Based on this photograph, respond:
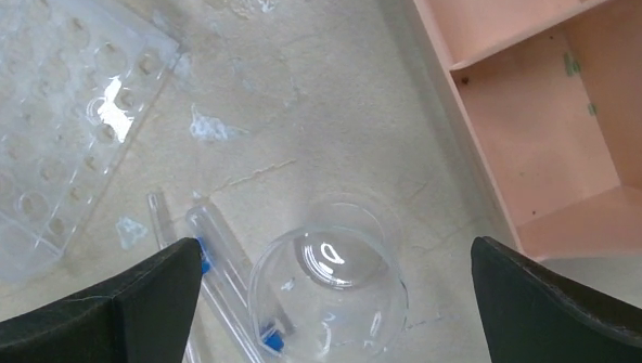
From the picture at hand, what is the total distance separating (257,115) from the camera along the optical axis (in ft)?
0.754

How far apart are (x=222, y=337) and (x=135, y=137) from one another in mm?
113

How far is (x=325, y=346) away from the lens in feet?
0.796

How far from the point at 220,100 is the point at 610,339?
19.6 centimetres

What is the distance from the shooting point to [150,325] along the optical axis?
0.109m

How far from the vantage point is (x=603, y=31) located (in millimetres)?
174

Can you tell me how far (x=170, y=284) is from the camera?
0.122 m

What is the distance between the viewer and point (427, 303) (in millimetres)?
233

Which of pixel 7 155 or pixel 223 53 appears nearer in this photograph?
pixel 223 53

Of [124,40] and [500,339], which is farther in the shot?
[124,40]

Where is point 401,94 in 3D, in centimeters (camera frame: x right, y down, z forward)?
(3.8, -4.0, 22.0)

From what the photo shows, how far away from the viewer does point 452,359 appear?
0.235 m

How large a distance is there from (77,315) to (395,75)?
0.563 feet

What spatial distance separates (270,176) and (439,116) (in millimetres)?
86

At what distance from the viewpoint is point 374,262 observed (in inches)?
9.18

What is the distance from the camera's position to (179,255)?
0.129 meters

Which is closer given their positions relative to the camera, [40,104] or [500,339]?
[500,339]

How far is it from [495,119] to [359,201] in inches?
2.90

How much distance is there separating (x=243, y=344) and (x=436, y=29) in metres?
0.181

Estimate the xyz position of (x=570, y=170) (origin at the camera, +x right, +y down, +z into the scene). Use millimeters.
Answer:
(116, -5, 213)

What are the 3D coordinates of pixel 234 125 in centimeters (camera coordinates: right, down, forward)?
(-4.2, -2.7, 23.2)

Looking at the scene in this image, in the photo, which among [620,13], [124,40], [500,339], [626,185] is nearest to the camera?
[500,339]

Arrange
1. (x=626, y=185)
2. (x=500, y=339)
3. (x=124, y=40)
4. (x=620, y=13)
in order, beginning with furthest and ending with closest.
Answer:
(x=124, y=40), (x=626, y=185), (x=620, y=13), (x=500, y=339)
